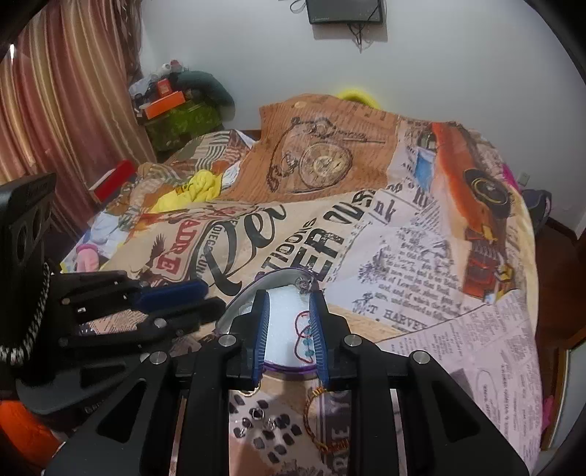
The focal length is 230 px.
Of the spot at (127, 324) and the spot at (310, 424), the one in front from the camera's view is the spot at (310, 424).
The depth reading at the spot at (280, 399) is 153 millimetres.
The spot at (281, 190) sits 515 millimetres from the camera.
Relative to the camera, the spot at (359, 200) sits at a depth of 335 millimetres.
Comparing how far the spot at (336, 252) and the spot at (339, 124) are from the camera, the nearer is the spot at (336, 252).
